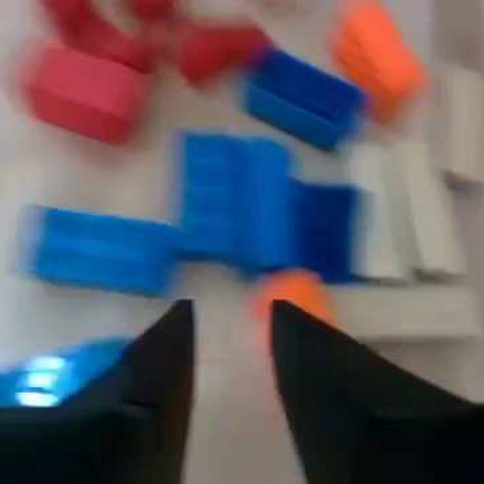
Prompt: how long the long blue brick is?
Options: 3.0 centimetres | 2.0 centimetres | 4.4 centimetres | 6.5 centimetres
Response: 6.5 centimetres

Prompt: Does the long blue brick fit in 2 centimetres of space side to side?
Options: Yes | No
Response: No

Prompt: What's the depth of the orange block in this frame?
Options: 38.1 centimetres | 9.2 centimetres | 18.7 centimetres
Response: 18.7 centimetres

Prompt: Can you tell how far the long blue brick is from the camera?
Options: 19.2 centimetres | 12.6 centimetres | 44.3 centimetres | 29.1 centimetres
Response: 19.2 centimetres

